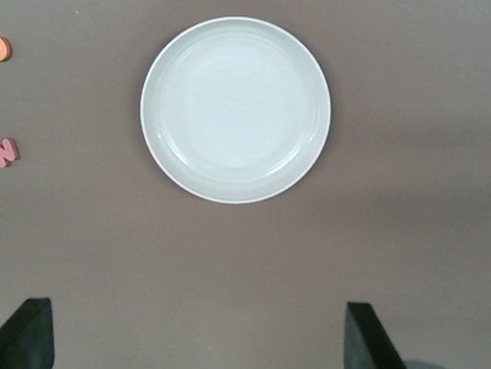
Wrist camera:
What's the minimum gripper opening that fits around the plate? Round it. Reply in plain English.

20 cm

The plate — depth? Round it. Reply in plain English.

Roughly 53 cm from the viewpoint.

